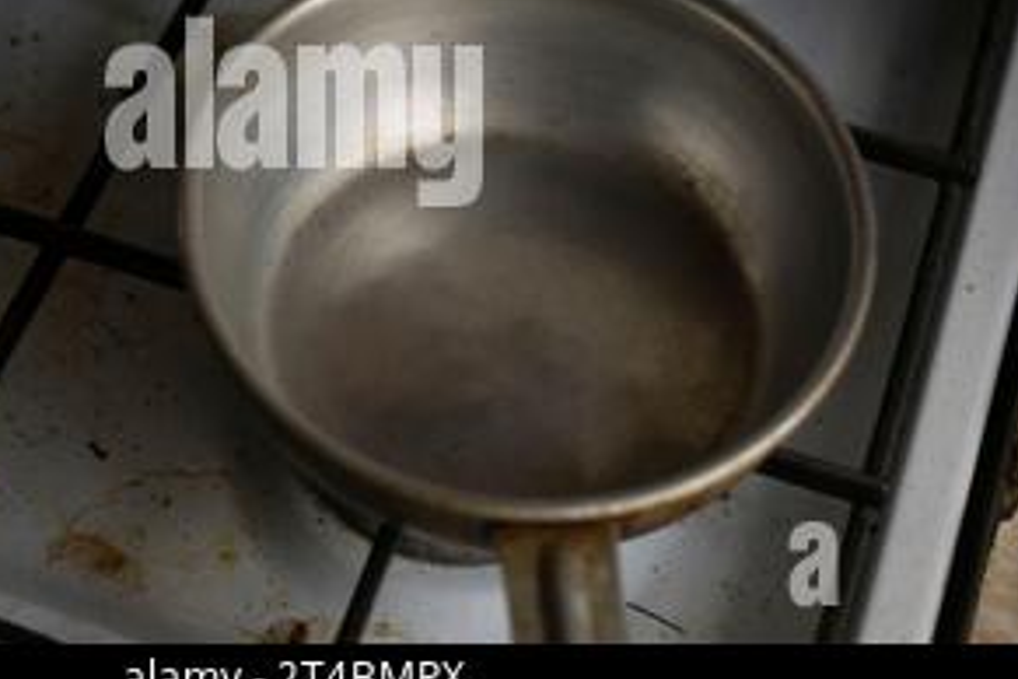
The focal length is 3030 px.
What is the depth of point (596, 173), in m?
0.786
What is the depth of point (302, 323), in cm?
75.8
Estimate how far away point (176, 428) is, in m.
0.755
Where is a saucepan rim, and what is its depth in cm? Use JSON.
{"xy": [592, 502], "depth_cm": 65.0}
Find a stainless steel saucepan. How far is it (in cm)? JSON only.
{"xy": [554, 267], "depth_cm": 76.6}
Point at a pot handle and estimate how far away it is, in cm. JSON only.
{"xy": [564, 586], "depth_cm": 64.9}
